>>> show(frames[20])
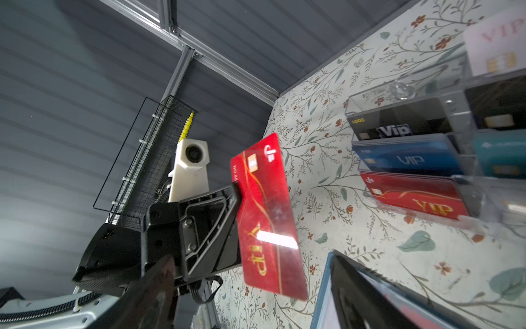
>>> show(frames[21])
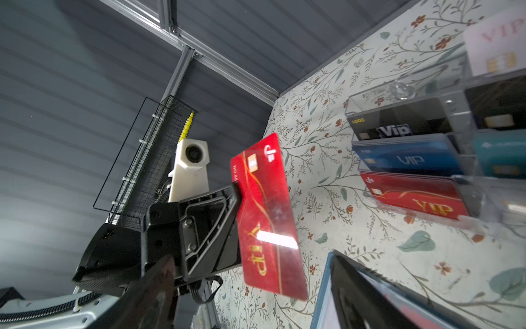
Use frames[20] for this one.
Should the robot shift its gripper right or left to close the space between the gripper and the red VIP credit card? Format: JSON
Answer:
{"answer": "right"}
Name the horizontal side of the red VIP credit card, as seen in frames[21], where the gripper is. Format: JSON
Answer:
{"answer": "left"}
